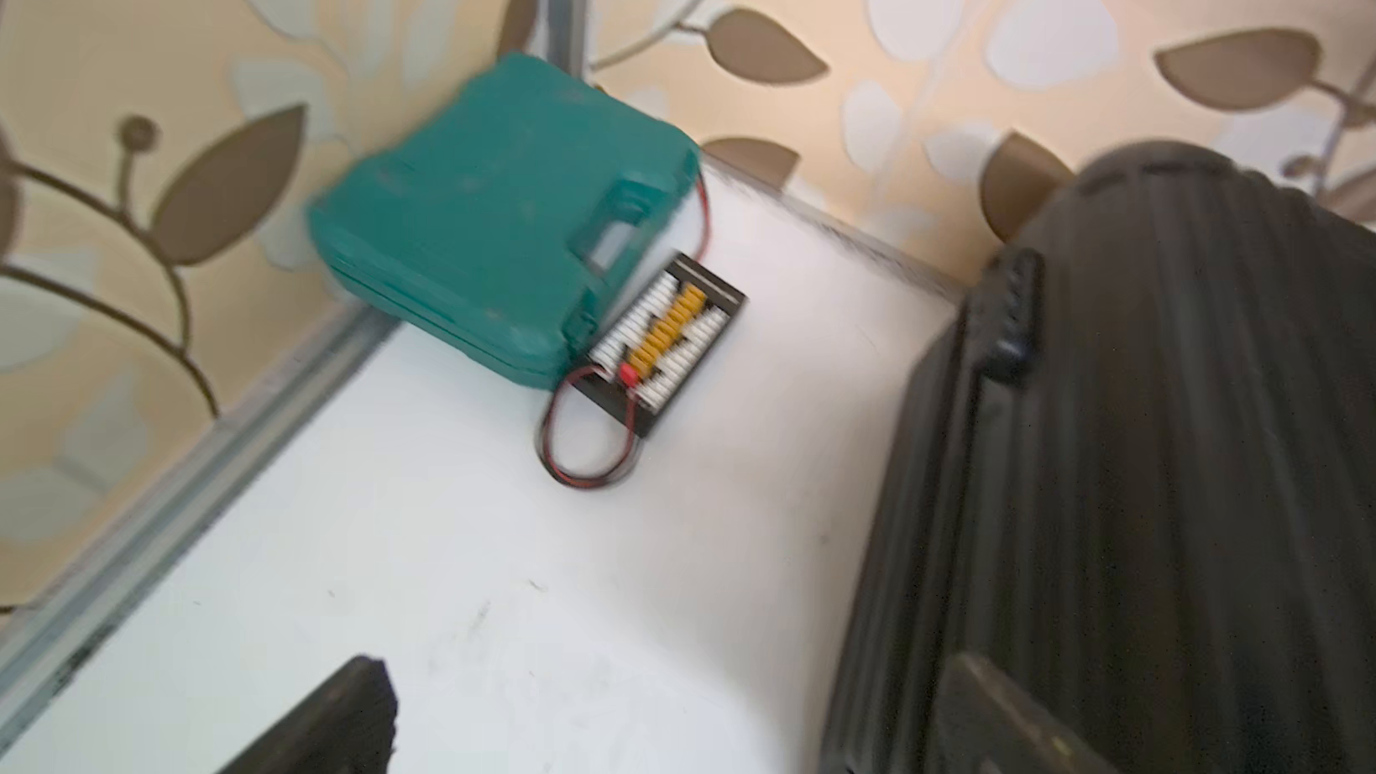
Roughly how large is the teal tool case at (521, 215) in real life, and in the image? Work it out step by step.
Real size ≈ 18.1 cm
Edge pixels: (405, 139), (624, 283)
Size in the image = √((624 - 405)² + (283 - 139)²) = 262 px
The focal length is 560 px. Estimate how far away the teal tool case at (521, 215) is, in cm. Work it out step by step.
Distance from the camera = focal length · real size / size in the image = 560 · 18.1 / 262 = 38.7 cm
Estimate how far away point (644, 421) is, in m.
0.366
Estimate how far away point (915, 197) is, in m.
0.510
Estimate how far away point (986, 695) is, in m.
0.082
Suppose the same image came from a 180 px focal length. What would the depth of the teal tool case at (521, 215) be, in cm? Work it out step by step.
Distance from the camera = focal length · real size / size in the image = 180 · 18.1 / 262 = 12.4 cm
